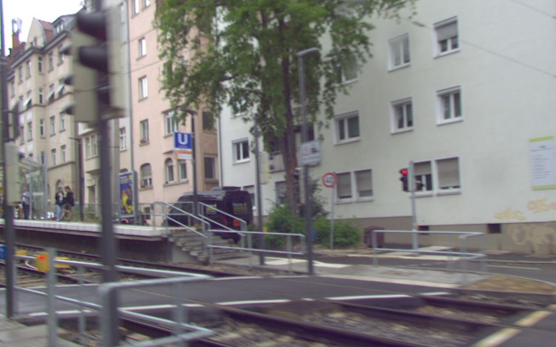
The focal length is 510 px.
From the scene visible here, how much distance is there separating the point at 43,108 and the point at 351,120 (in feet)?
136

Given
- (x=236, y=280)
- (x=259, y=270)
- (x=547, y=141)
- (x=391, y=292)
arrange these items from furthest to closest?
(x=547, y=141) → (x=259, y=270) → (x=236, y=280) → (x=391, y=292)

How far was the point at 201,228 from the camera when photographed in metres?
17.9

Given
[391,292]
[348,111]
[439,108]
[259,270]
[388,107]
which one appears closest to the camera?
[391,292]

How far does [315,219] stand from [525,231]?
8.40m

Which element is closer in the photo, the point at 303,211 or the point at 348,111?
the point at 303,211

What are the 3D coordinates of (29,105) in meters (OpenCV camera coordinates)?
(-26.60, -7.04, 55.03)

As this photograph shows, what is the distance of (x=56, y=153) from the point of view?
5191cm

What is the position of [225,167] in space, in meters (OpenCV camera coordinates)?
(-3.22, -0.37, 31.56)

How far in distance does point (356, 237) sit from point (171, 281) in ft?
35.1

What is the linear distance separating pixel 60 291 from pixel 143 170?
1172 inches

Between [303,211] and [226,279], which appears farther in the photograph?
[303,211]

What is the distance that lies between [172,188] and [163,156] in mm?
2447

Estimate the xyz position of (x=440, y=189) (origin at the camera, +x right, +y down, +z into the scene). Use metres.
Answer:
(6.75, 0.66, 21.34)

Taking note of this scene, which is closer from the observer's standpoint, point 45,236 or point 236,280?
point 236,280

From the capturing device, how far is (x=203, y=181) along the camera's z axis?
114 feet

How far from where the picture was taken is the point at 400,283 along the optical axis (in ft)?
35.1

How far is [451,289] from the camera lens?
9.20m

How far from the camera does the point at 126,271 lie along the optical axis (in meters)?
15.7

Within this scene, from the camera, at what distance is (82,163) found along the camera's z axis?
1975 inches

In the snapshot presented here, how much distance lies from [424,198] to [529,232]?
445 cm

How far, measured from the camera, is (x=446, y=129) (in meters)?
21.1

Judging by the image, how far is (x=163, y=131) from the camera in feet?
121
